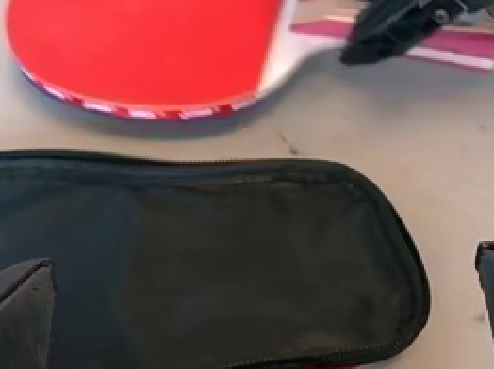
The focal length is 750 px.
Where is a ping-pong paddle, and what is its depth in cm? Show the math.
Position in the image: (178, 14)
Opposite edges: (6, 16), (353, 16)
Apparent span = 353 − 6 = 347 px
Actual span ≈ 19.1 cm
Distance from the camera = focal length × actual span / apparent span = 750 × 19.1 / 347 = 41.3 cm
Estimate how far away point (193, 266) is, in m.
0.294
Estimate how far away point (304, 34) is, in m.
0.383
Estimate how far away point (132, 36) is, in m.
0.405
